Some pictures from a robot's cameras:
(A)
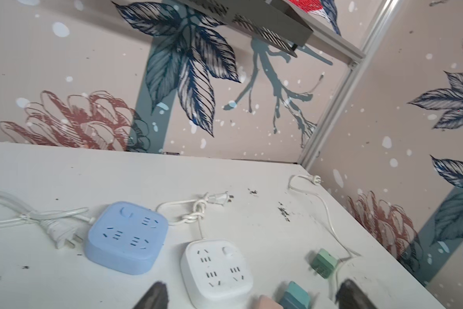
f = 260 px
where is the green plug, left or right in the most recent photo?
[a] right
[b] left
a
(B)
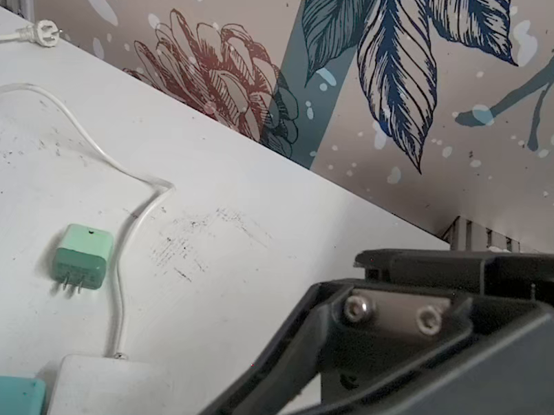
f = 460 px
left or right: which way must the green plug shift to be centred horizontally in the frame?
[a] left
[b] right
b
